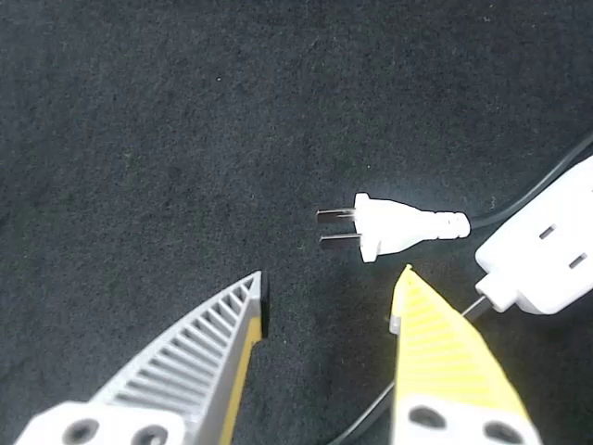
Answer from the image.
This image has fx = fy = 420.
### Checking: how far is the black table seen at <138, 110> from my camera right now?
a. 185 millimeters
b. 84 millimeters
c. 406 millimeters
a

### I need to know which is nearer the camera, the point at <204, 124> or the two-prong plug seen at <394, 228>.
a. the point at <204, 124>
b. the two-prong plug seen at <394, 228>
b

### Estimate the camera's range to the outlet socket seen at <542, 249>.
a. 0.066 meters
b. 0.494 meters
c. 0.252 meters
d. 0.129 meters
d

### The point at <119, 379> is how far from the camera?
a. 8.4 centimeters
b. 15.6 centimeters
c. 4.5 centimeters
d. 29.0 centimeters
a

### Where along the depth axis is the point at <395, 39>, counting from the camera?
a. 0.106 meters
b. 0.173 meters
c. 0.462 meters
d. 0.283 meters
b

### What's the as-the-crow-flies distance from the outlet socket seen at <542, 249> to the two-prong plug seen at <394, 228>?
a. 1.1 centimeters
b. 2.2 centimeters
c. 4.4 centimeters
c

